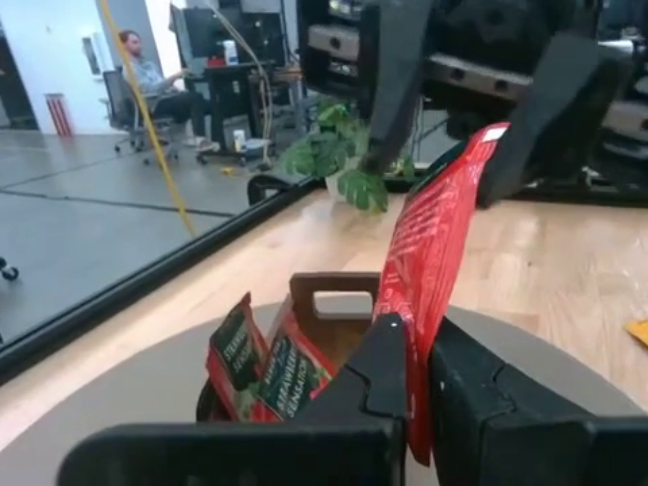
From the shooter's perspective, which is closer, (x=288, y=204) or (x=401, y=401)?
(x=401, y=401)

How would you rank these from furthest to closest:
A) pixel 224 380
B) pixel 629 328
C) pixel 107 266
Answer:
pixel 107 266 > pixel 629 328 > pixel 224 380

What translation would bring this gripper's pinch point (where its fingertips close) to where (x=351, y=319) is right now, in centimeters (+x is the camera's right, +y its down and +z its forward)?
(-0.1, 3.1, 18.2)

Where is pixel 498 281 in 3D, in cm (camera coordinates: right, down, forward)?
(15.9, 3.5, 38.5)

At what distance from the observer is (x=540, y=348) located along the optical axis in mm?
293

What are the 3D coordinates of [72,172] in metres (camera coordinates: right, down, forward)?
(-2.501, -0.709, 4.602)

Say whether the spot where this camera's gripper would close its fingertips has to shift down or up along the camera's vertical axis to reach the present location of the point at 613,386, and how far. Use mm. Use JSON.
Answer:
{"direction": "down", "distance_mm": 69}

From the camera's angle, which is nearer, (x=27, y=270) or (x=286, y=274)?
(x=286, y=274)

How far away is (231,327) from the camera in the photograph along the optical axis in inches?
7.29

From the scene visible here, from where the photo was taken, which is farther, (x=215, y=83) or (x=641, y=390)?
(x=215, y=83)

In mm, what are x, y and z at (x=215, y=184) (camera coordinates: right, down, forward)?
(-911, -499, 3824)

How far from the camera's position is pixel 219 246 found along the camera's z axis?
518 mm

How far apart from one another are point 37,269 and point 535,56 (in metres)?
2.861

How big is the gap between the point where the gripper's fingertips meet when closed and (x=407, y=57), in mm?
109

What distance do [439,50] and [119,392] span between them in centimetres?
29.0

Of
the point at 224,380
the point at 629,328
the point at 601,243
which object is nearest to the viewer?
the point at 224,380

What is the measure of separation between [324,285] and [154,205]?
132.30 inches

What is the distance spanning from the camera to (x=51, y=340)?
361 millimetres

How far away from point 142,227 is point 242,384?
304.1 cm

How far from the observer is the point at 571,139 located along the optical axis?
16.4 cm

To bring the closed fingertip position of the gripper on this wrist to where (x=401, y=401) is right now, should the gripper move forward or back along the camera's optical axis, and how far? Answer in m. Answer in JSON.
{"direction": "back", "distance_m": 0.045}

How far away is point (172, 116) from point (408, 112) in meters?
4.778

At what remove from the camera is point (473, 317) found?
1.104 ft

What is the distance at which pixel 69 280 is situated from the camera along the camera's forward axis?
7.695ft

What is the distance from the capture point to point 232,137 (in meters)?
4.462

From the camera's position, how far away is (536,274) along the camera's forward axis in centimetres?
38.7

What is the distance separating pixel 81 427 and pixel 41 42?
6303 millimetres
